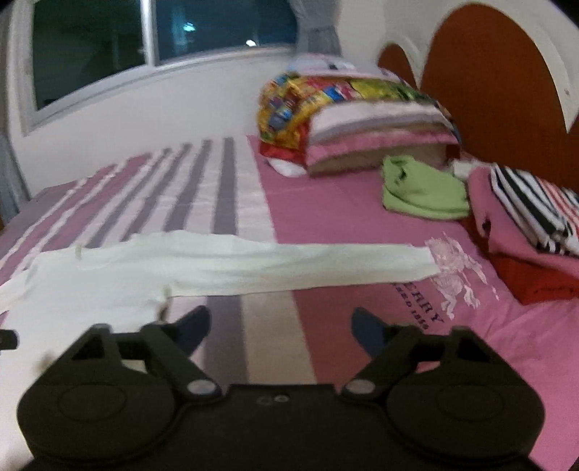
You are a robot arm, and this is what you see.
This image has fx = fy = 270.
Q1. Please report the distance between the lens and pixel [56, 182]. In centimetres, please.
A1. 109.4 centimetres.

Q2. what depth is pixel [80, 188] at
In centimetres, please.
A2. 91.8 centimetres.

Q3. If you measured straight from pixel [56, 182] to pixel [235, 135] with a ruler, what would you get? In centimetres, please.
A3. 108.2 centimetres.

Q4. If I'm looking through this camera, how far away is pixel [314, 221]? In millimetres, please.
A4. 483 millimetres.

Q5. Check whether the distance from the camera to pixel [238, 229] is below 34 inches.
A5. Yes.

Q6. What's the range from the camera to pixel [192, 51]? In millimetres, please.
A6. 1047 millimetres.

